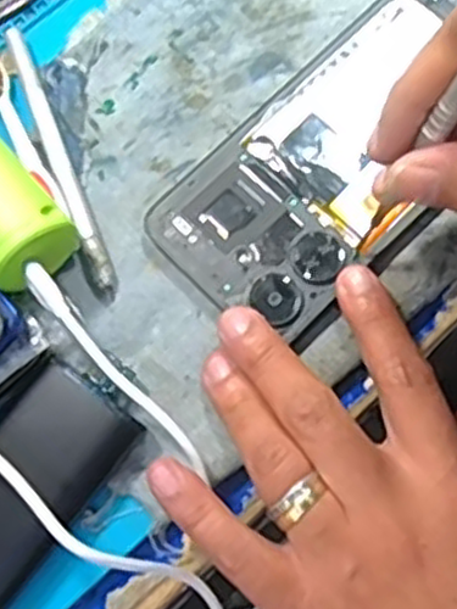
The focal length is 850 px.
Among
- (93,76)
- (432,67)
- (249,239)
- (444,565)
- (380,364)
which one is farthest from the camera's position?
(93,76)

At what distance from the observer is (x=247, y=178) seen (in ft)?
1.09

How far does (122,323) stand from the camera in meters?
0.33

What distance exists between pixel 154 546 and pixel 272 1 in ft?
0.74

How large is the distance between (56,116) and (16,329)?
95 mm

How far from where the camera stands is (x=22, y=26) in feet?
1.20

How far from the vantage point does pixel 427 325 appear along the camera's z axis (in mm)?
325

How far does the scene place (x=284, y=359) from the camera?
0.29 m

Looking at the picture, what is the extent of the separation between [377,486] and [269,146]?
13.8 centimetres

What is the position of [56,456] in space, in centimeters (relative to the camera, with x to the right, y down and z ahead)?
(-5.8, 5.2, 30.1)

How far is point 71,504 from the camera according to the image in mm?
294

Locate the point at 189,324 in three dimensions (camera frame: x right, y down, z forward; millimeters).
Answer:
(-15, 7, 325)

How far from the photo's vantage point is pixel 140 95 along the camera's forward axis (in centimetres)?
35.3

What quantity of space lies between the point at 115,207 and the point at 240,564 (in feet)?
0.48

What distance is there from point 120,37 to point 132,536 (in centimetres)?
20.3

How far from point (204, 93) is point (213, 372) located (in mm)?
119

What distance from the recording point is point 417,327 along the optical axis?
329 millimetres

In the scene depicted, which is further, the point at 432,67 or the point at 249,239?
the point at 249,239

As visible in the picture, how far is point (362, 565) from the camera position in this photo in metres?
0.27

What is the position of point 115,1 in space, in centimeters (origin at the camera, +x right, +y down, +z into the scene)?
(-4.9, -13.1, 36.6)

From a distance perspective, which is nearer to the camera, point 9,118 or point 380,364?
point 380,364

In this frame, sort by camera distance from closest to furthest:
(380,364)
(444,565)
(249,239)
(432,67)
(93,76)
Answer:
1. (432,67)
2. (444,565)
3. (380,364)
4. (249,239)
5. (93,76)
